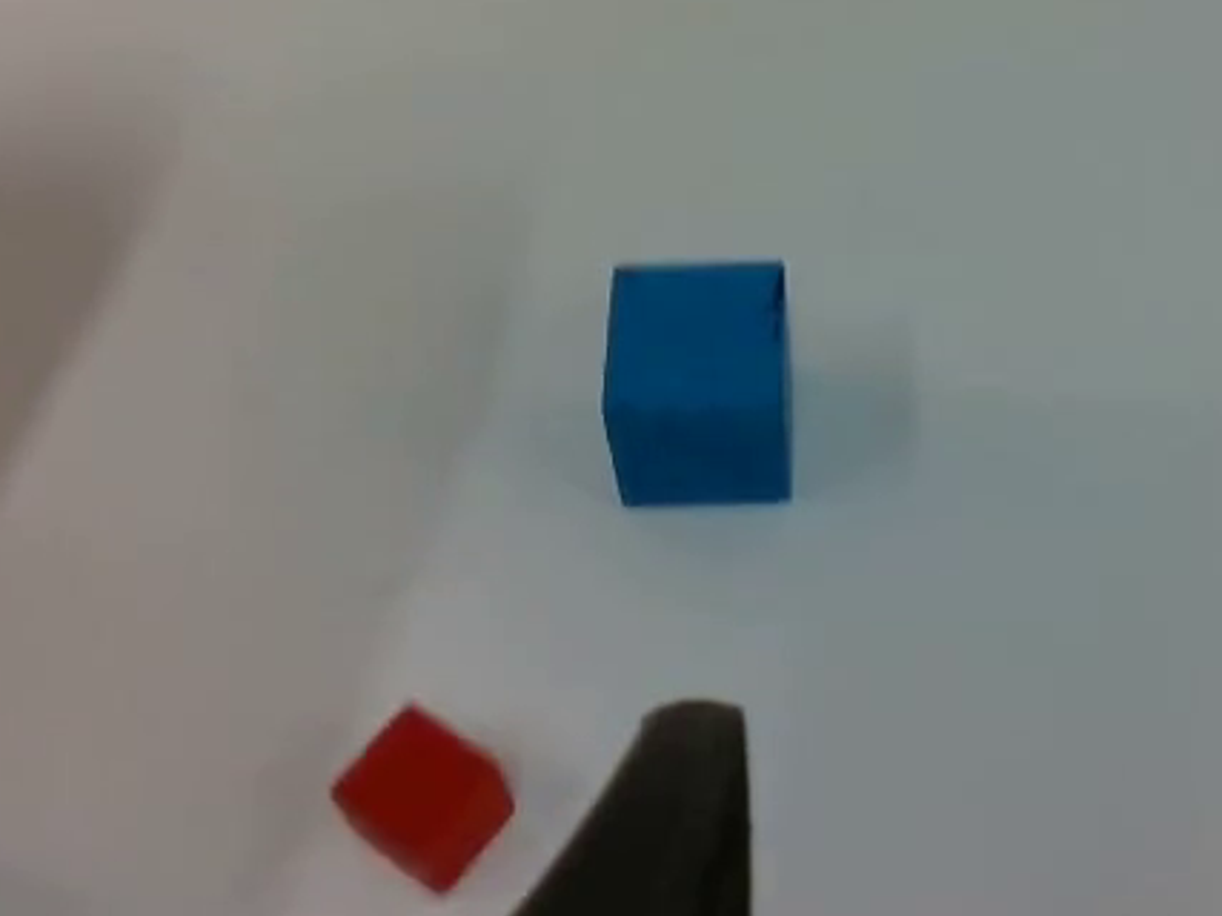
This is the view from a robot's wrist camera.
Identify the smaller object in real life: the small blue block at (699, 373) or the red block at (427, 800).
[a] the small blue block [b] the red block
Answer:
b
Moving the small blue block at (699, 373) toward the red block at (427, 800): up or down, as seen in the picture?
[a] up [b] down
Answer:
b
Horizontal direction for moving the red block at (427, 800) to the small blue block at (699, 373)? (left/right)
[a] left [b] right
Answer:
b
